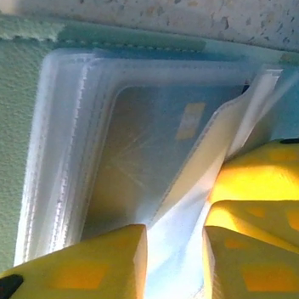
**Within 1.2 centimeters, is the end effector aimed at the credit cards at [153, 147]? True or false?**
False.

